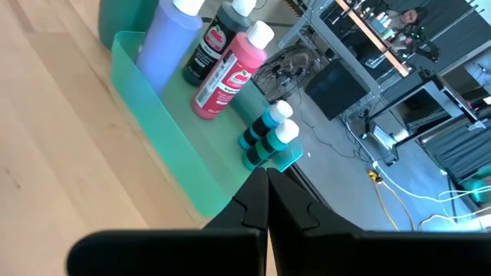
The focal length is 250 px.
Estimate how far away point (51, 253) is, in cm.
20.5
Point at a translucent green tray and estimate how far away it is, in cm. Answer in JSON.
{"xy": [203, 176], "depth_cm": 26.9}
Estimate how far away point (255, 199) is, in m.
0.07
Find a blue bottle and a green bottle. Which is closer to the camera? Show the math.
Blue bottle: at (176, 25), depth ≈ 25.4 cm
Green bottle: at (125, 14), depth ≈ 31.3 cm
Depths: 25.4 < 31.3
Answer: blue bottle
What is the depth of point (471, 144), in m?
4.10
